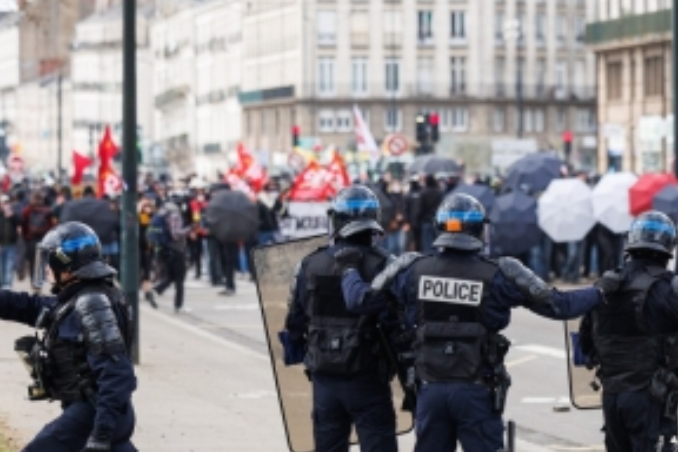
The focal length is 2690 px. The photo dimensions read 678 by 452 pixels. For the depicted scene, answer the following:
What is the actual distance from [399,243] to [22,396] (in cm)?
2471

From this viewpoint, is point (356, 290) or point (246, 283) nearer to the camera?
point (356, 290)

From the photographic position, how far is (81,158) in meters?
39.5

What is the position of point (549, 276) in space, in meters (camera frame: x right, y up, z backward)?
(3.04, -0.73, -38.81)

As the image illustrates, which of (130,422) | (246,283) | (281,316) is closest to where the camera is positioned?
(130,422)

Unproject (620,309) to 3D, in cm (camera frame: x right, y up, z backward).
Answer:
(110, -33, -1054)

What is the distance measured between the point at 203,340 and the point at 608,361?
18.2 metres

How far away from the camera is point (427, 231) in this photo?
3993 cm

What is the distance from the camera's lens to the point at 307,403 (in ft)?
39.7

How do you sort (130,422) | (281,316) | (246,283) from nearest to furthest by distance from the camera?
(130,422) < (281,316) < (246,283)

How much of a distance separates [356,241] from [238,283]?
3336cm

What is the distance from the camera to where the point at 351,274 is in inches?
414

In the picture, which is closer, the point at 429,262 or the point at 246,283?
the point at 429,262

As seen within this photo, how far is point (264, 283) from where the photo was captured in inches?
493

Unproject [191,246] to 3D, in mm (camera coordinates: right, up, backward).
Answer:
(-2568, -348, -47186)

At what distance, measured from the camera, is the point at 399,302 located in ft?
34.3

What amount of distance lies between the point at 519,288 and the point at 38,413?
8.86 metres

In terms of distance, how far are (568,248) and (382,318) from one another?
28782 millimetres

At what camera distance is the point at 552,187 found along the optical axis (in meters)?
37.9

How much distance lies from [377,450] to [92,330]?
1481 mm

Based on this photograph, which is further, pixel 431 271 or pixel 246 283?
pixel 246 283

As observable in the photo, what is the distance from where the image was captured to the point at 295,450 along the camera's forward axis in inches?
469

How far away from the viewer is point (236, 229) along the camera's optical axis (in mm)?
39881
